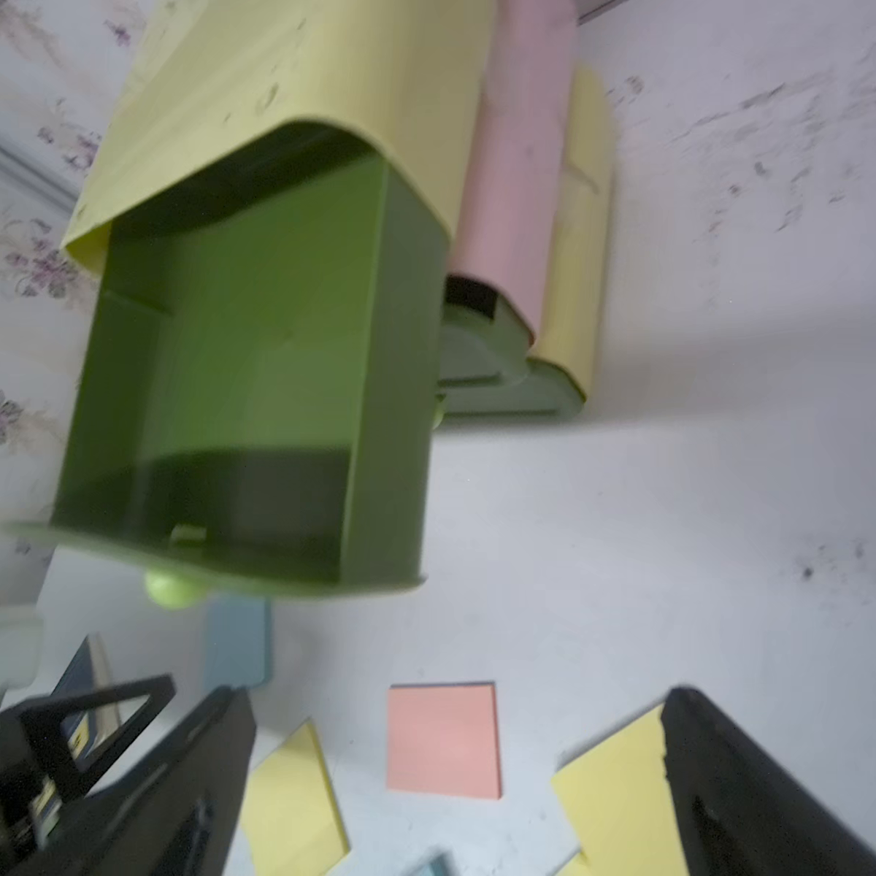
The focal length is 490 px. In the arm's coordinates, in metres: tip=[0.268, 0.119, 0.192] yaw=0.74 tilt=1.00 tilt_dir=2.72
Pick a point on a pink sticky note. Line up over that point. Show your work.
Pink sticky note: at (442, 722)
Where the gripper would land: (650, 687)
Error right in the picture ≈ -0.120 m
Error up in the picture ≈ -0.020 m
Picture right, in the arm's axes = (cos(yaw), sin(yaw)) = (cos(0.74), sin(0.74)) = (0.738, 0.674)
Picture up, in the arm's axes = (-sin(yaw), cos(yaw)) = (-0.674, 0.738)
Move = error right × picture right + error up × picture up = -0.120 × (0.738, 0.674) + (-0.020) × (-0.674, 0.738) = (-0.075, -0.096) m
New position = tip + move = (0.268, 0.119) + (-0.075, -0.096) = (0.193, 0.023) m
Distance to move = √((-0.075)² + (-0.096)²) = 0.122 m
Lined up to begin with (within 0.02 m)? 0.122 ≥ 0.02, so no
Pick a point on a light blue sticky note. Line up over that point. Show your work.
Light blue sticky note: at (238, 615)
Where the gripper would land: (650, 687)
Error right in the picture ≈ -0.325 m
Error up in the picture ≈ 0.044 m
Picture right, in the arm's axes = (cos(yaw), sin(yaw)) = (cos(0.74), sin(0.74)) = (0.738, 0.674)
Picture up, in the arm's axes = (-sin(yaw), cos(yaw)) = (-0.674, 0.738)
Move = error right × picture right + error up × picture up = -0.325 × (0.738, 0.674) + 0.044 × (-0.674, 0.738) = (-0.270, -0.187) m
New position = tip + move = (0.268, 0.119) + (-0.270, -0.187) = (-0.002, -0.068) m
Distance to move = √((-0.270)² + (-0.187)²) = 0.328 m
Lined up to begin with (within 0.02 m)? 0.328 ≥ 0.02, so no
